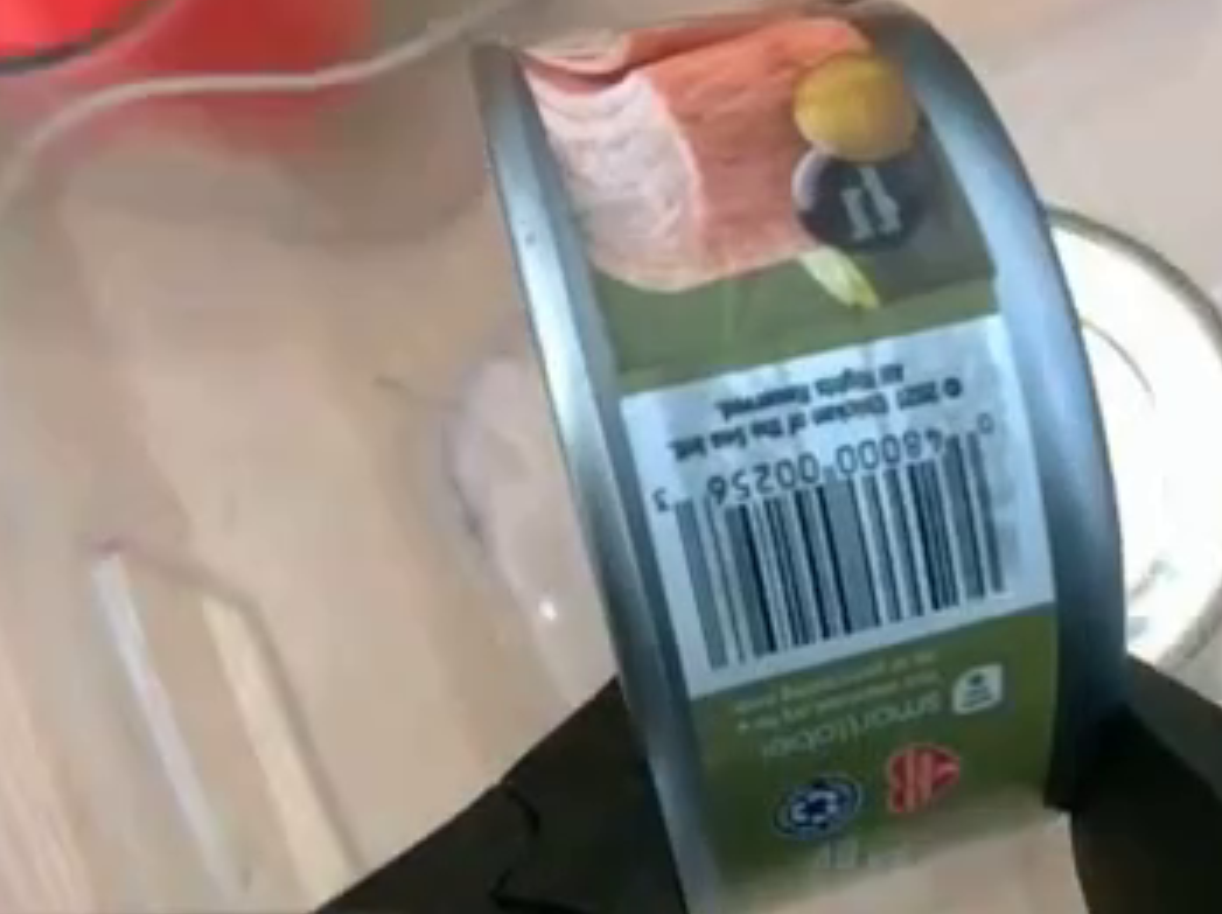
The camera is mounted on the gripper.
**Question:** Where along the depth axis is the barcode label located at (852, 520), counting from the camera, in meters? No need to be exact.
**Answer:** 0.07

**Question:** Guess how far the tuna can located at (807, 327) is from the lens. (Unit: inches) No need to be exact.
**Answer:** 3

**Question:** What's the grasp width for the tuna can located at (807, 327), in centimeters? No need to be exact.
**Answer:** 3

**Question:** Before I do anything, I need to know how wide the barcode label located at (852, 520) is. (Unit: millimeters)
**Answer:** 25

